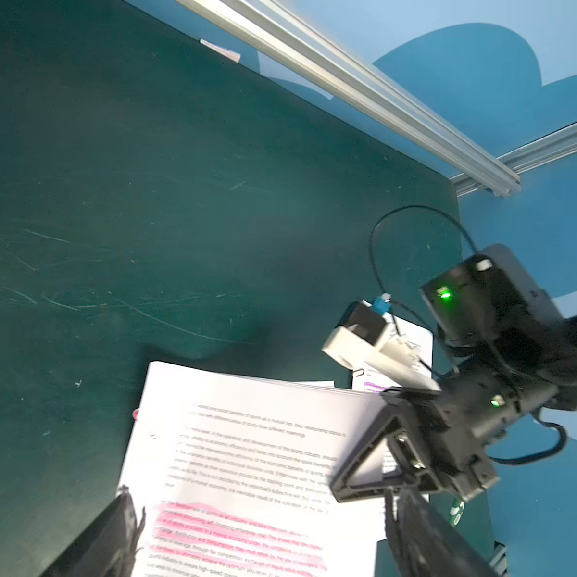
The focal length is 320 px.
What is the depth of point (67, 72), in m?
0.25
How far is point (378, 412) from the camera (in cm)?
25.4
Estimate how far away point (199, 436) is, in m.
0.26
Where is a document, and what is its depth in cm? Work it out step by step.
Position in the image: (237, 447)
Endpoints: (123, 469), (333, 469)
Span in pixels = 333 - 123 = 210 px
Physical span ≈ 16.5 cm
Depth = focal length · physical span / span in pixels = 320 · 16.5 / 210 = 25.1 cm
